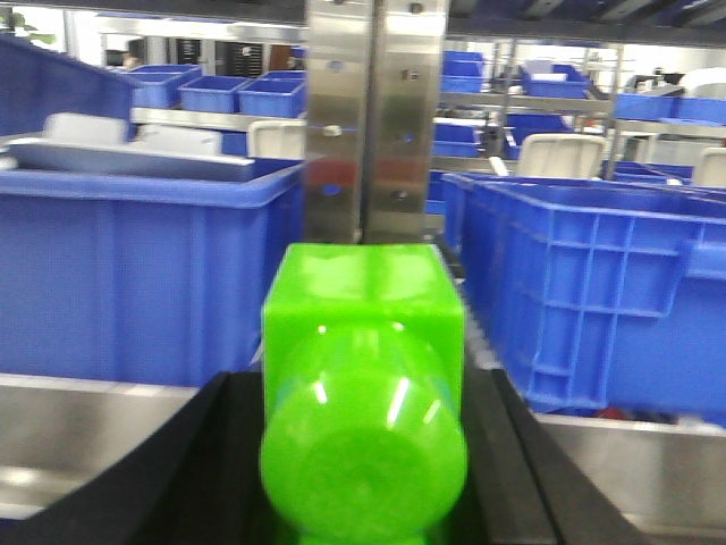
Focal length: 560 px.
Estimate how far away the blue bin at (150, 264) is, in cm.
40.7
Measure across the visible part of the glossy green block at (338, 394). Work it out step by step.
Actual size ≈ 3.1 cm
Edges: (266, 394), (459, 394)
Size in pixels = 459 − 266 = 193 px
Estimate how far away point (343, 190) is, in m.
0.456
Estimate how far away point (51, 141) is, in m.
0.466
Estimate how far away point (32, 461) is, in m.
0.402
